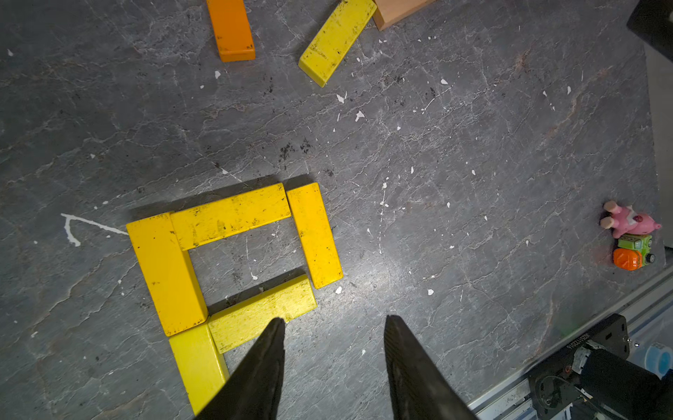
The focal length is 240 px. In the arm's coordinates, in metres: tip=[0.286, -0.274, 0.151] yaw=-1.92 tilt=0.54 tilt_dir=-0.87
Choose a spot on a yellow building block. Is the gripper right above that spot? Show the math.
Yellow building block: pixel (309, 215)
Spot straight below the gripper: (294, 256)
Error right in the picture ≈ 0.012 m
Error up in the picture ≈ 0.038 m
Picture right, in the arm's axes = (cos(yaw), sin(yaw)) = (cos(-1.92), sin(-1.92)) = (-0.342, -0.940)
Picture up, in the arm's axes = (-sin(yaw), cos(yaw)) = (0.940, -0.342)
Move = error right × picture right + error up × picture up = 0.012 × (-0.342, -0.940) + 0.038 × (0.940, -0.342) = (0.032, -0.024) m
New position = tip + move = (0.286, -0.274) + (0.032, -0.024) = (0.318, -0.298) m
Distance to move = √(0.032² + (-0.024)²) = 0.040 m
Lined up (within 0.02 m)? 0.040 ≥ 0.02, so no
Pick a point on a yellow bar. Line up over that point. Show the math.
Yellow bar: pixel (204, 223)
Spot straight below the gripper: (294, 256)
Error right in the picture ≈ -0.074 m
Error up in the picture ≈ 0.033 m
Picture right, in the arm's axes = (cos(yaw), sin(yaw)) = (cos(-1.92), sin(-1.92)) = (-0.342, -0.940)
Picture up, in the arm's axes = (-sin(yaw), cos(yaw)) = (0.940, -0.342)
Move = error right × picture right + error up × picture up = -0.074 × (-0.342, -0.940) + 0.033 × (0.940, -0.342) = (0.056, 0.058) m
New position = tip + move = (0.286, -0.274) + (0.056, 0.058) = (0.342, -0.216) m
Distance to move = √(0.056² + 0.058²) = 0.081 m
Lined up before the move (within 0.02 m)? 0.081 ≥ 0.02, so no
